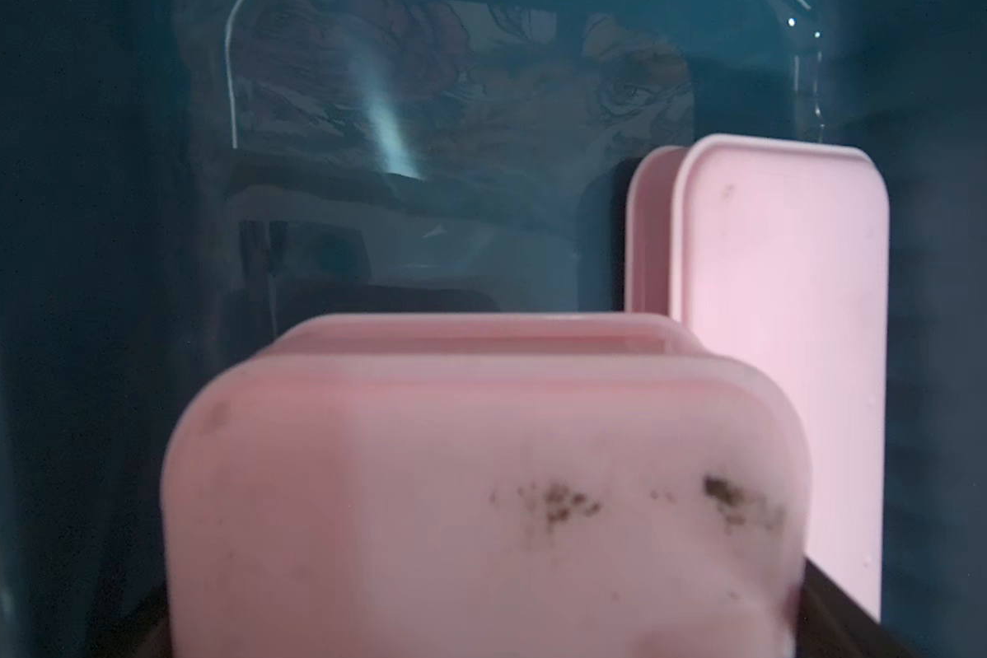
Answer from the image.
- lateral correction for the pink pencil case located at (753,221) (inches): right 3
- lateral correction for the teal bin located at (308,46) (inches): left 2
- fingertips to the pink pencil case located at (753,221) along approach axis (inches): 4
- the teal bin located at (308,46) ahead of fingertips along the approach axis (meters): 0.09
